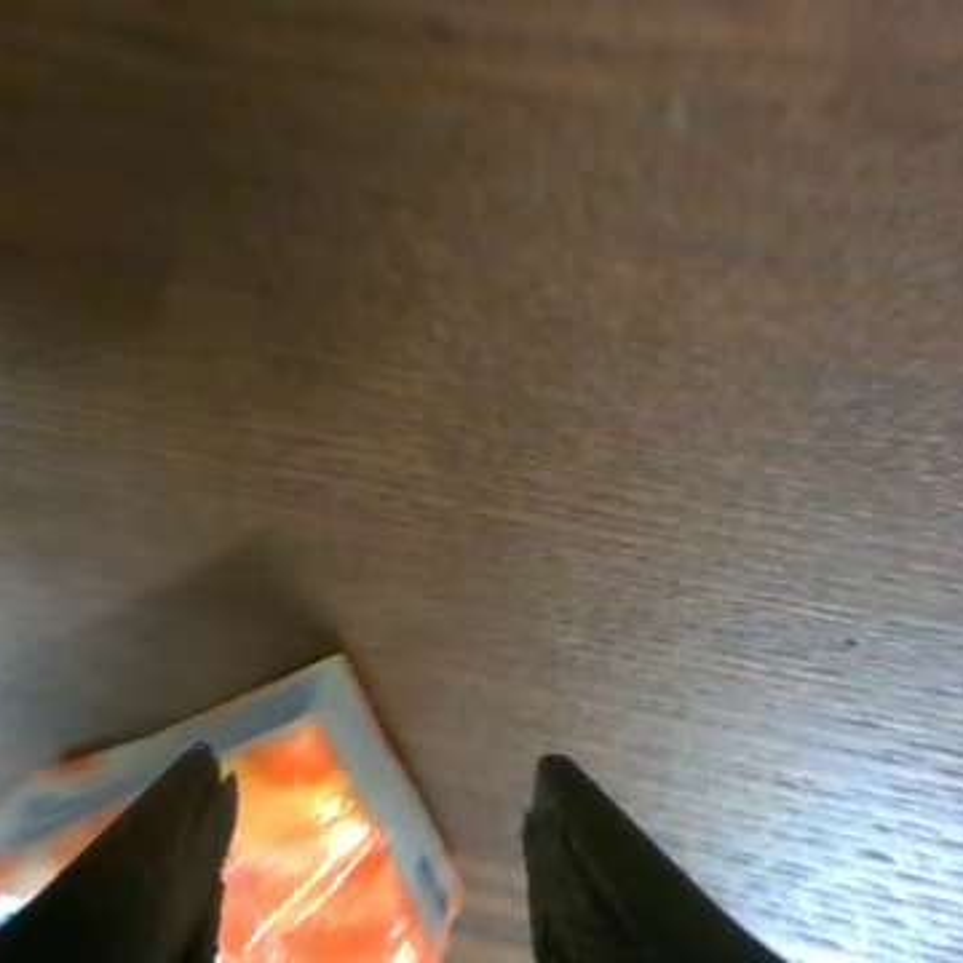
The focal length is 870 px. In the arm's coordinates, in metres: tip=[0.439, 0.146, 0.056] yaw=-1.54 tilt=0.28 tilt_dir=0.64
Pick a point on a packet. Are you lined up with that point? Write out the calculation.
Packet: at (341, 878)
Going straight down, the gripper lands at: (431, 607)
Offset right in the picture: about -0.011 m
Offset up in the picture: about -0.037 m
Picture right, in the arm's axes = (cos(yaw), sin(yaw)) = (cos(-1.54), sin(-1.54)) = (0.031, -1.000)
Picture up, in the arm's axes = (-sin(yaw), cos(yaw)) = (1.000, 0.031)
Move = offset right * picture right + offset up * picture up = -0.011 * (0.031, -1.000) + (-0.037) * (1.000, 0.031) = (-0.037, 0.010) m
Goal = tip + move = (0.439, 0.146) + (-0.037, 0.010) = (0.402, 0.156) m
Distance to move = sqrt((-0.037)^2 + 0.010^2) = 0.038 m
Lined up (within 0.02 m)? 0.038 >= 0.02, so no
